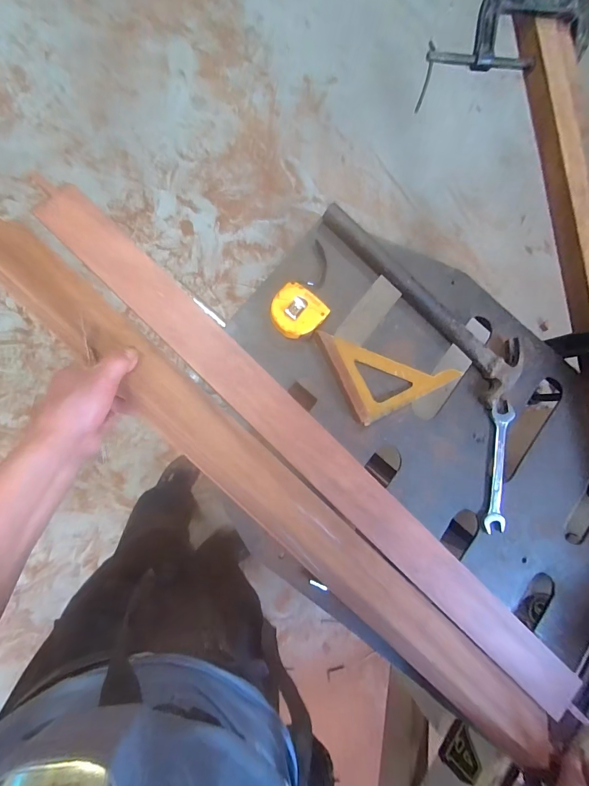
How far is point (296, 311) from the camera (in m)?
0.473
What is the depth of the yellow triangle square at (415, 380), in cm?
49.8
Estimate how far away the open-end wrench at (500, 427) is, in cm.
52.1
